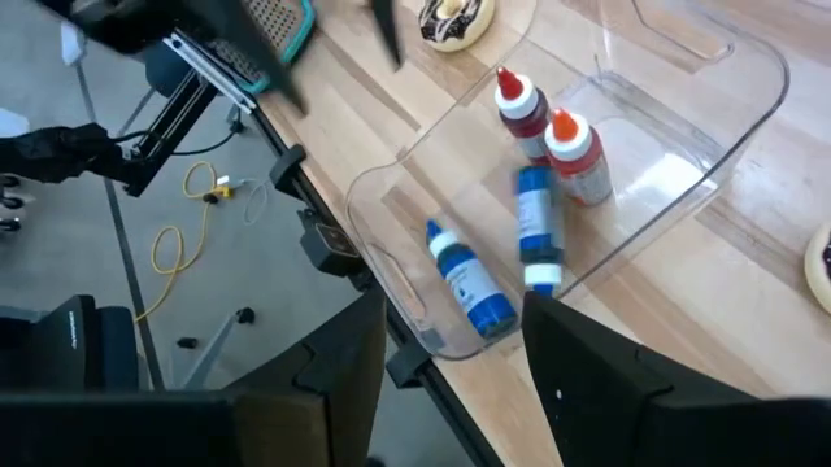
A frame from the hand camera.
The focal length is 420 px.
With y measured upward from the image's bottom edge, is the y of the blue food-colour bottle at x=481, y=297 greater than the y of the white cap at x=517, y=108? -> No
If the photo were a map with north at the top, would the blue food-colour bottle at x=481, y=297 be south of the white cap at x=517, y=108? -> Yes
